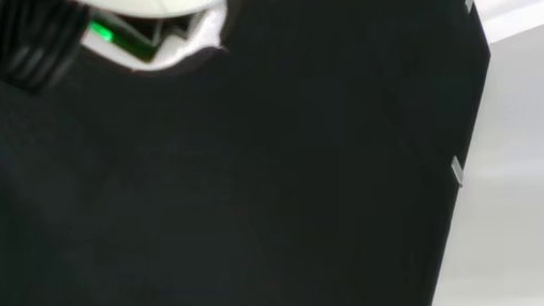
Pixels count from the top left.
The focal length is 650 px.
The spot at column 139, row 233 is 0.0 cm above the table.
